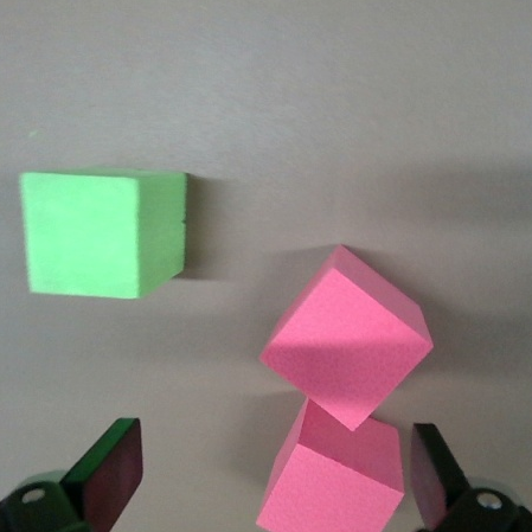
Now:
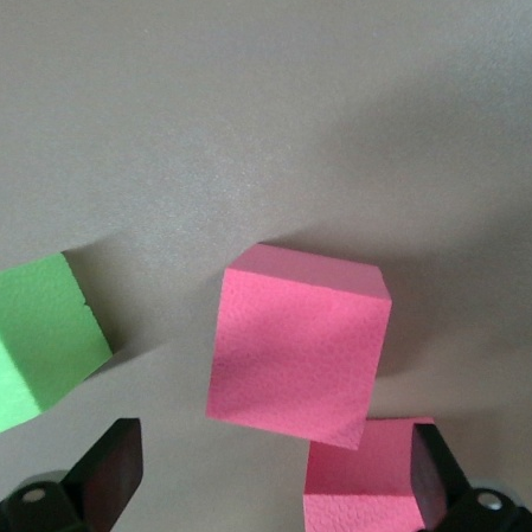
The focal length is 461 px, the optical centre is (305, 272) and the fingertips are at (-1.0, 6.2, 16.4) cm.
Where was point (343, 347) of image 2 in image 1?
[383, 360]
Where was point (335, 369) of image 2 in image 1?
[370, 371]
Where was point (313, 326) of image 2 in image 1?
[370, 336]
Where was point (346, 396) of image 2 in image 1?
[367, 392]
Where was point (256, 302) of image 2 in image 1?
[339, 300]
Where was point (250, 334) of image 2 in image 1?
[321, 321]
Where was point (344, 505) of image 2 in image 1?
[322, 463]
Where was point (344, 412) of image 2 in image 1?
[358, 402]
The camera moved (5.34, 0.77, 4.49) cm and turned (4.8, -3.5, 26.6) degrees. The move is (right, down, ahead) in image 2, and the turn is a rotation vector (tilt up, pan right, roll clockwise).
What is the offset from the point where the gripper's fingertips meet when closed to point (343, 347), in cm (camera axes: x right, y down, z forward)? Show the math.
In image 1: (383, 360)
Lens distortion: small
With the camera's turn undone = (383, 360) rotated by (-4.8, 3.5, -26.6) degrees = (454, 348)
Parallax in x = 454 - 343 = 111 px
Pixels from centre = 454 - 305 = 149 px
Depth = (focal length * move right - pixels from centre * move ahead) / parallax = (461 * 5.34 - 149 * 4.49) / 111 = (2461.74 - 669.01) / 111 = 1792.73 / 111 = 16.2 cm
Right of the camera = (x - centre x) * depth / focal length = (343 - 305) * 16.2 / 461 = 1.3 cm
Down from the camera = (y - centre y) * depth / focal length = (347 - 272) * 16.2 / 461 = 2.6 cm
From the fingertips = (right, down, depth) - fingertips = (1.3, 2.6, 16.2) - (-1.0, 6.2, 16.4) = (2.3, -3.6, -0.2) cm
Between the fingers? no
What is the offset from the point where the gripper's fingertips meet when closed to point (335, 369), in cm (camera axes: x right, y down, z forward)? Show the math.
In image 1: (370, 371)
Lens distortion: small
With the camera's turn undone = (370, 371) rotated by (-4.8, 3.5, -26.6) degrees = (447, 365)
Parallax in x = 447 - 335 = 112 px
Pixels from centre = 447 - 305 = 142 px
Depth = (focal length * move right - pixels from centre * move ahead) / parallax = (461 * 5.34 - 142 * 4.49) / 112 = (2461.74 - 637.58) / 112 = 1824.16 / 112 = 16.3 cm
Right of the camera = (x - centre x) * depth / focal length = (335 - 305) * 16.3 / 461 = 1.1 cm
Down from the camera = (y - centre y) * depth / focal length = (369 - 272) * 16.3 / 461 = 3.4 cm
From the fingertips = (right, down, depth) - fingertips = (1.1, 3.4, 16.3) - (-1.0, 6.2, 16.4) = (2.1, -2.8, -0.1) cm
Between the fingers? no
